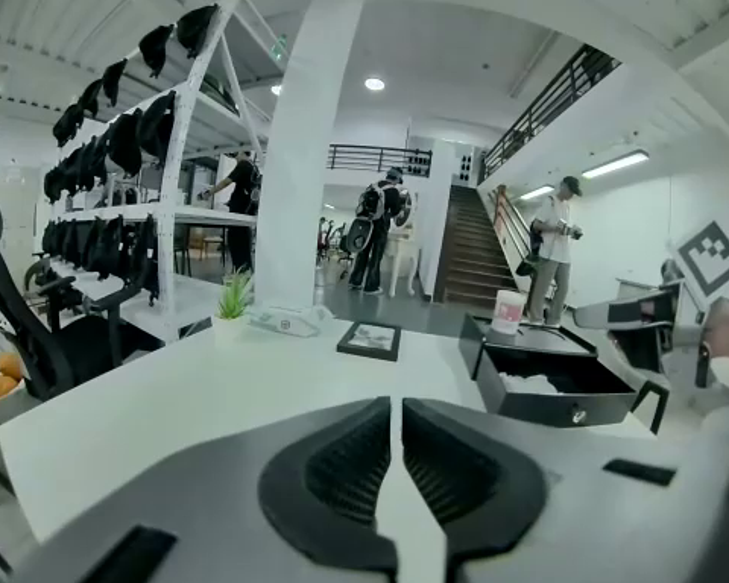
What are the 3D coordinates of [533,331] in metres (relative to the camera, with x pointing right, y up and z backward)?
(0.354, -0.089, -0.403)

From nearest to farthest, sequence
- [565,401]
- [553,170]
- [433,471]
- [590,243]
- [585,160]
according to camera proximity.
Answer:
[433,471], [565,401], [585,160], [590,243], [553,170]

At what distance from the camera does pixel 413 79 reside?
4.288 meters

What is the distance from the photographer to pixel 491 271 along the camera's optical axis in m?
3.382

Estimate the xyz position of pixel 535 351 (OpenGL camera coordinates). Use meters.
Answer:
(0.291, -0.107, -0.325)

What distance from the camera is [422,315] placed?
2.485 metres

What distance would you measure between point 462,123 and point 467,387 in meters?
6.556

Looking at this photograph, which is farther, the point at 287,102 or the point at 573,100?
the point at 573,100

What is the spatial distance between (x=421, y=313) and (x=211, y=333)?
2323mm

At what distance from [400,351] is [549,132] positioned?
402.5 cm

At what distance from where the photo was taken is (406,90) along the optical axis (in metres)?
4.504

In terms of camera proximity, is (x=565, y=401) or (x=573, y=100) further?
(x=573, y=100)

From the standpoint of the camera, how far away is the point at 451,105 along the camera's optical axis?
14.587 feet

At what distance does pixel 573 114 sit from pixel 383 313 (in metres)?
3.473

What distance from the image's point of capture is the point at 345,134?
5.339 m

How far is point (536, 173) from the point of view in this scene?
3297 millimetres

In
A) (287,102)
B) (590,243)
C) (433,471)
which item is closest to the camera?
(433,471)

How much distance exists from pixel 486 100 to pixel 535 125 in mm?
2239

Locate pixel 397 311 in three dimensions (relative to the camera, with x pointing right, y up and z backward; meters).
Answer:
(0.358, -0.229, -2.510)

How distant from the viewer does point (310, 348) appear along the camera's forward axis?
1.403 ft

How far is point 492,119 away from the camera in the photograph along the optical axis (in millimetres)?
4315

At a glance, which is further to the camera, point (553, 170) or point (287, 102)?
point (553, 170)

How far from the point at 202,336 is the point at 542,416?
22.91 inches
